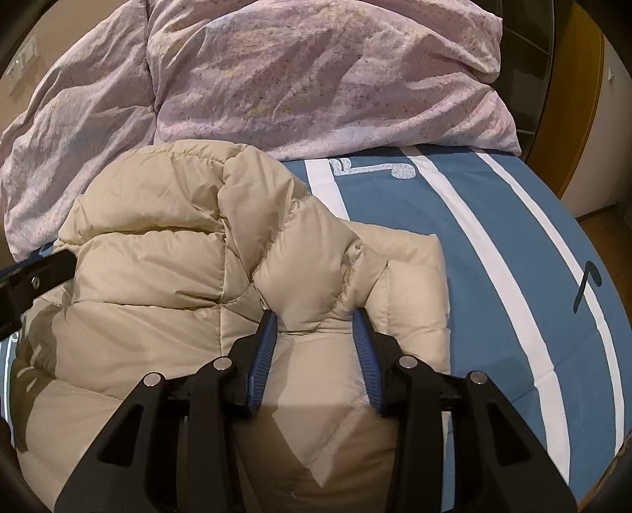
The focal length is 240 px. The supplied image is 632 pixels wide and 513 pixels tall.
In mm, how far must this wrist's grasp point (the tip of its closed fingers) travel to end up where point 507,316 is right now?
160

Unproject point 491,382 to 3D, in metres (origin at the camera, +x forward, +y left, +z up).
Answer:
(0.057, -0.060, -0.043)

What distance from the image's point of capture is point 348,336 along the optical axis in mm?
119

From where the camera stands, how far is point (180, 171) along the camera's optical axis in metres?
0.107

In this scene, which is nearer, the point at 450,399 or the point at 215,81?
the point at 450,399

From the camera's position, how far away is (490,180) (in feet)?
0.824

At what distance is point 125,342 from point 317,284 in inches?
3.89

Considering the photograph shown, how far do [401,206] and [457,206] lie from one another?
6.7cm

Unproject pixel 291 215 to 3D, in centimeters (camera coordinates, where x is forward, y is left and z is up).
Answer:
(11.5, 1.1, 1.9)

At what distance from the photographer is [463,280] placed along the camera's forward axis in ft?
0.573

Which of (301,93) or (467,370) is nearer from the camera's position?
(467,370)

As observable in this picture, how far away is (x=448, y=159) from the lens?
281 millimetres

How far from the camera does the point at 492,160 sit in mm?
283

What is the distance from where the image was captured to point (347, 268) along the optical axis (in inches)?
4.73

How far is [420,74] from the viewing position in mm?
212

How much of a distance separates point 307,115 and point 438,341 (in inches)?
10.85

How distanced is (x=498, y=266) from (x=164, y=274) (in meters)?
0.254

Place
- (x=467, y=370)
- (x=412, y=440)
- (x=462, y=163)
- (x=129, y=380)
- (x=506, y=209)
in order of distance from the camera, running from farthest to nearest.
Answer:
1. (x=462, y=163)
2. (x=506, y=209)
3. (x=467, y=370)
4. (x=129, y=380)
5. (x=412, y=440)

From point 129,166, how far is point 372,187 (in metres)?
0.227

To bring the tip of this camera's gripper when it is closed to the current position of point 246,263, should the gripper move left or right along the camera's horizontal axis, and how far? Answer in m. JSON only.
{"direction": "left", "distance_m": 0.035}

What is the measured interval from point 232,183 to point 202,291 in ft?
0.174

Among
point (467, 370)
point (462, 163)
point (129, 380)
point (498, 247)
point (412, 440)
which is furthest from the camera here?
point (462, 163)

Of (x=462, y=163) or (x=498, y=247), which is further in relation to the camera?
(x=462, y=163)

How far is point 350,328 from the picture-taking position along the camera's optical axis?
0.401 ft

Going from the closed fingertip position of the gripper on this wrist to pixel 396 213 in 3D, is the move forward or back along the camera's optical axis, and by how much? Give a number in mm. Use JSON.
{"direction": "forward", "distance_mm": 96}

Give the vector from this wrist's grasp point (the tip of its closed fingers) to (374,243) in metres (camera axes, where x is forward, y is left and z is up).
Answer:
(0.007, -0.033, 0.044)

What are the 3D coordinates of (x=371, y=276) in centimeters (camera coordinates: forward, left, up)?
(12.2, -2.9, -1.0)
